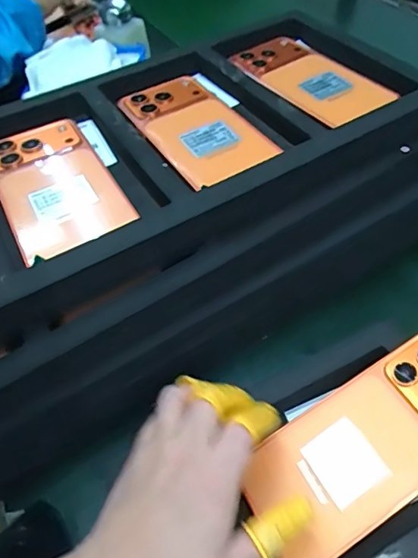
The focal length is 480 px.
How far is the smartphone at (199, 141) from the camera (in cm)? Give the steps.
Edges: (118, 101), (281, 152)
Real size across the line of sight ≈ 14.0 cm
Apparent size = √((281 − 118)² + (152 − 101)²) = 171 px
Depth = focal length × real size / apparent size = 480 × 14.0 / 171 = 39.3 cm
